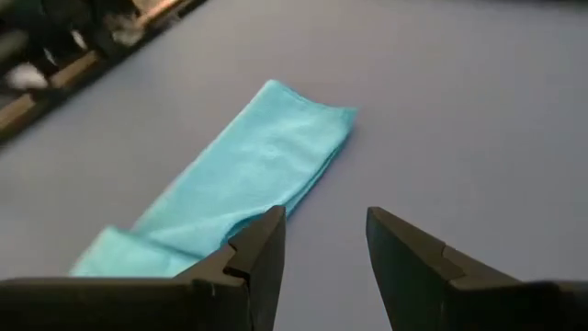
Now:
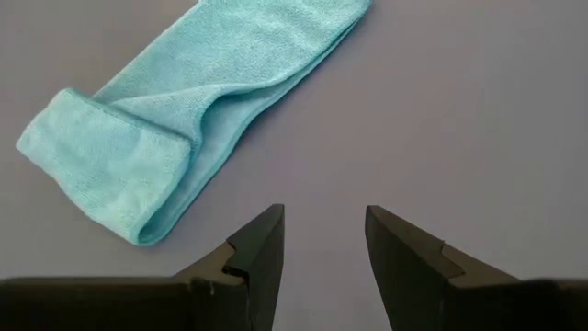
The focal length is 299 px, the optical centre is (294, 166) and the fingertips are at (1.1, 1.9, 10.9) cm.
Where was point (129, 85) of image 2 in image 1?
[159, 217]
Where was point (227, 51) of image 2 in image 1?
[239, 180]
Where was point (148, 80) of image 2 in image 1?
[175, 211]
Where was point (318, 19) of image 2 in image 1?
[309, 147]
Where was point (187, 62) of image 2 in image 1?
[207, 193]
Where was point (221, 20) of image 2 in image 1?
[232, 154]
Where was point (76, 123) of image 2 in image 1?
[117, 258]
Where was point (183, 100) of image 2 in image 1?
[205, 228]
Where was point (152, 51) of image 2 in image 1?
[178, 186]
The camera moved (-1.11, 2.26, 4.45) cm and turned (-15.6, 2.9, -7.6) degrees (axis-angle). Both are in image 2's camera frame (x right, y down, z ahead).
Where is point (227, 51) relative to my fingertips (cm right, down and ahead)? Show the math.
In image 1: (239, 180)
Lens distortion: small
Without the rotation = (239, 180) rotated by (15.6, -2.9, 7.6) degrees = (225, 88)
Shift in y = 88 - 51 = 37 px
Pixels from centre = 88 - 166 = -78 px
Depth = (focal length * move down - pixels from centre * move ahead) / shift = (299 * 2.26 - (-78) * 4.45) / 37 = (675.74 - (-347.1)) / 37 = 1022.84 / 37 = 27.6 cm
Right of the camera = (x - centre x) * depth / focal length = (227 - 294) * 27.6 / 299 = -6.2 cm
Down from the camera = (y - centre y) * depth / focal length = (51 - 166) * 27.6 / 299 = -10.6 cm
Offset = (right, down, depth) - fingertips = (-6.2, -10.6, 27.6) - (1.1, 1.9, 10.9) = (-7.3, -12.5, 16.7) cm
Would the fingertips close on that exact spot? no
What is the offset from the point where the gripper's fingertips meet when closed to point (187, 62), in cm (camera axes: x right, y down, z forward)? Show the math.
In image 1: (207, 193)
Lens distortion: small
Without the rotation = (207, 193) rotated by (15.6, -2.9, 7.6) degrees = (191, 98)
Shift in y = 98 - 62 = 36 px
Pixels from centre = 98 - 166 = -68 px
Depth = (focal length * move down - pixels from centre * move ahead) / shift = (299 * 2.26 - (-68) * 4.45) / 36 = (675.74 - (-302.6)) / 36 = 978.34 / 36 = 27.2 cm
Right of the camera = (x - centre x) * depth / focal length = (187 - 294) * 27.2 / 299 = -9.7 cm
Down from the camera = (y - centre y) * depth / focal length = (62 - 166) * 27.2 / 299 = -9.5 cm
Offset = (right, down, depth) - fingertips = (-9.7, -9.5, 27.2) - (1.1, 1.9, 10.9) = (-10.8, -11.4, 16.3) cm
Would the fingertips close on that exact spot? no
